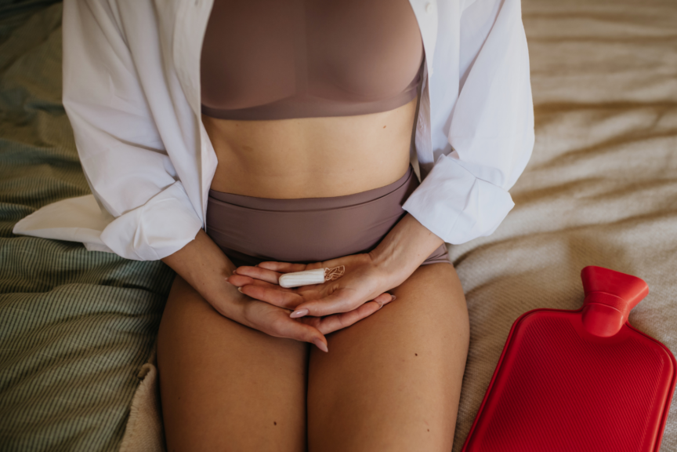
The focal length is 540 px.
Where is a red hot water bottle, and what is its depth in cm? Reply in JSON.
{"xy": [579, 377], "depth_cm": 64.2}
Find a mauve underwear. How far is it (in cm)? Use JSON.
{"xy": [307, 224], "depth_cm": 69.3}
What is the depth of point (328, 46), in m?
0.592
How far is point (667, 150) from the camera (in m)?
0.944
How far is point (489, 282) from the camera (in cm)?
80.1
